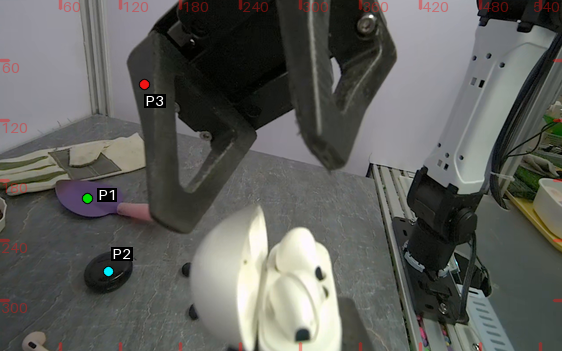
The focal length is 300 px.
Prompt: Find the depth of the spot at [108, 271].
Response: 36.4 centimeters

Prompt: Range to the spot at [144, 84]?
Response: 11.3 centimeters

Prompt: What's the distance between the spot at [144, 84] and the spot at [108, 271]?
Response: 32.1 centimeters

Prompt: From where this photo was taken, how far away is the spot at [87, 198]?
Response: 47.5 centimeters

